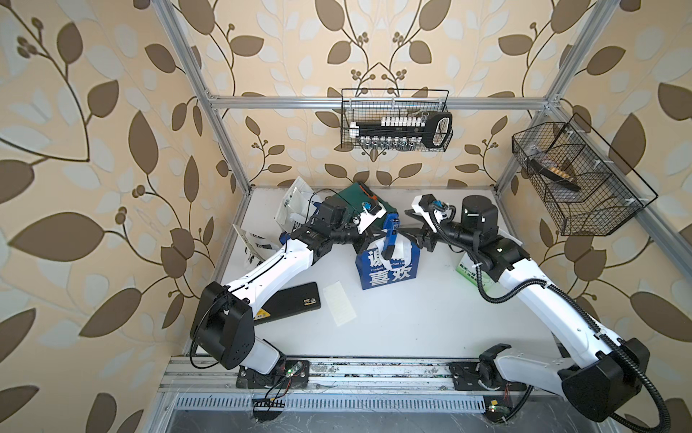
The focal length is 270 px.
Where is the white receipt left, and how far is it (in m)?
(342, 310), 0.881 m
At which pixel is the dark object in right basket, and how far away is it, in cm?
(546, 173), 75.2 cm
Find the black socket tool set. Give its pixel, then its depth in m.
(430, 130), 0.853 m
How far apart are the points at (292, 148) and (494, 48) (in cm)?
78.2
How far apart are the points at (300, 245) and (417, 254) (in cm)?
43.3
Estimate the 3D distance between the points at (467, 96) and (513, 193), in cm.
51.9
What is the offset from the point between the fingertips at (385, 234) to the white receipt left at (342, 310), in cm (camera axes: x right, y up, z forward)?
-13.0, -26.1, 10.9
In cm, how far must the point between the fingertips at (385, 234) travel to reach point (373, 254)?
9.4
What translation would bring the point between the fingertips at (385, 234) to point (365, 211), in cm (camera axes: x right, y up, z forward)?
-6.2, 6.5, -9.8
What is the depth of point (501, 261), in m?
0.516
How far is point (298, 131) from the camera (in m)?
1.042
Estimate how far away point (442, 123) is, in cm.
82.7
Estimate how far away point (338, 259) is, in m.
0.955
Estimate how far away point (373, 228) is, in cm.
73.5
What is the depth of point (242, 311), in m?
0.421
